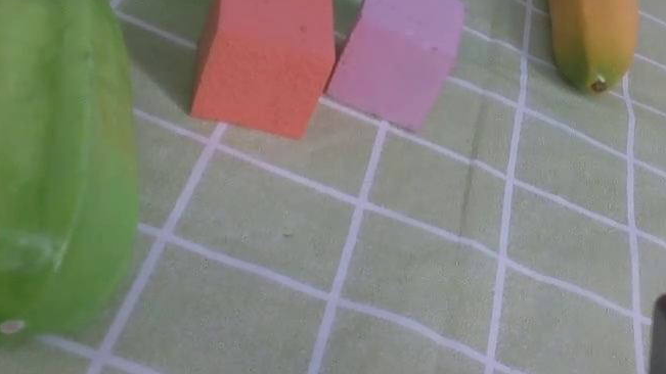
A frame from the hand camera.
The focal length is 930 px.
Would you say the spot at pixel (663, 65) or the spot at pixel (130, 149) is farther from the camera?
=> the spot at pixel (663, 65)
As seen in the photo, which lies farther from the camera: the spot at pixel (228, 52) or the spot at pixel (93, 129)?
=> the spot at pixel (228, 52)
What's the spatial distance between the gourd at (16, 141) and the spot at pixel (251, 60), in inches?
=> 3.3 inches
